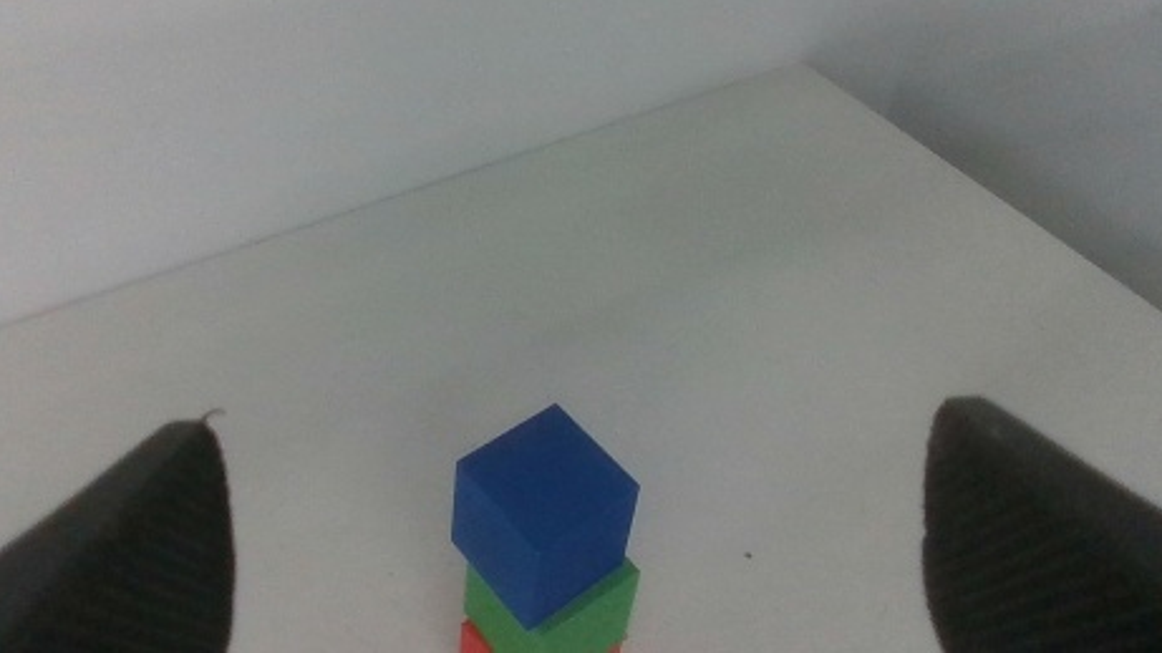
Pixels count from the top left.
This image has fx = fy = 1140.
camera depth of the blue cube located at [545, 492] ... 17.2 inches.
width of the blue cube located at [545, 492] ... 2.8 inches.
